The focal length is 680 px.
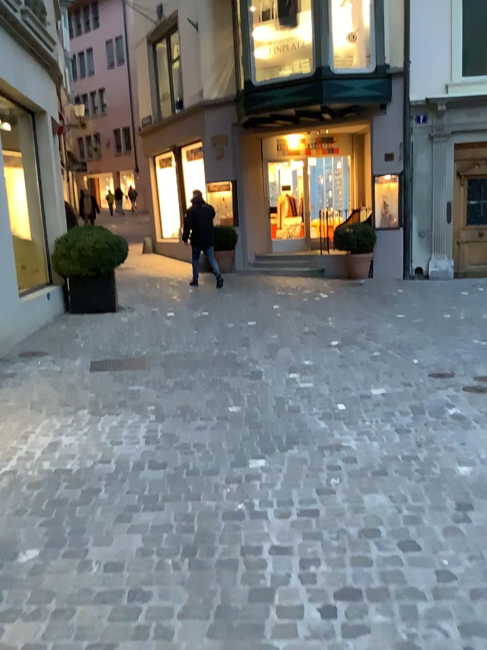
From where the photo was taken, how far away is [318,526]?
9.07 ft

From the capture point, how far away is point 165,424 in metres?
4.15

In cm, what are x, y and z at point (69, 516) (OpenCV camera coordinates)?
(-75, 83, 292)

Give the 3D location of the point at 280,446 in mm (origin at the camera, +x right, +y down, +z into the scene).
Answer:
(202, 673, 3723)

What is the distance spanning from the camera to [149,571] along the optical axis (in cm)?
246

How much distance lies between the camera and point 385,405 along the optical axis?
4.45 meters

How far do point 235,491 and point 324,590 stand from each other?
3.00ft

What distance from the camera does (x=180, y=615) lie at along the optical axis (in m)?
2.19

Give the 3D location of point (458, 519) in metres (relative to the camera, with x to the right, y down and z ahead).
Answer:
(0.89, 0.81, 2.77)

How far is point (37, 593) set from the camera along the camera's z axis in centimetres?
234

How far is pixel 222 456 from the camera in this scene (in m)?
3.60

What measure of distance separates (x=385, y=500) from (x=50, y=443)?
6.39ft

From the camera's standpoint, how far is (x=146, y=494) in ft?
10.3

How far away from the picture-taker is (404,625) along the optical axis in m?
2.09
